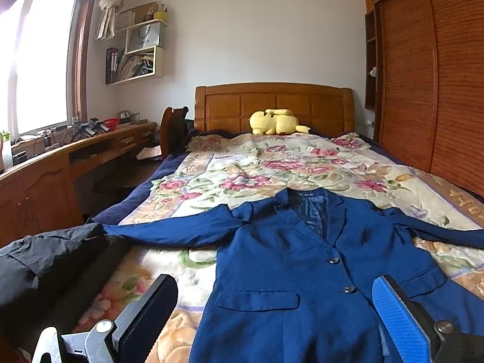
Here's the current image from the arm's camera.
Operator: Which is the more faraway one, the floral blanket near (321,160) or the yellow plush toy?
Robot: The yellow plush toy.
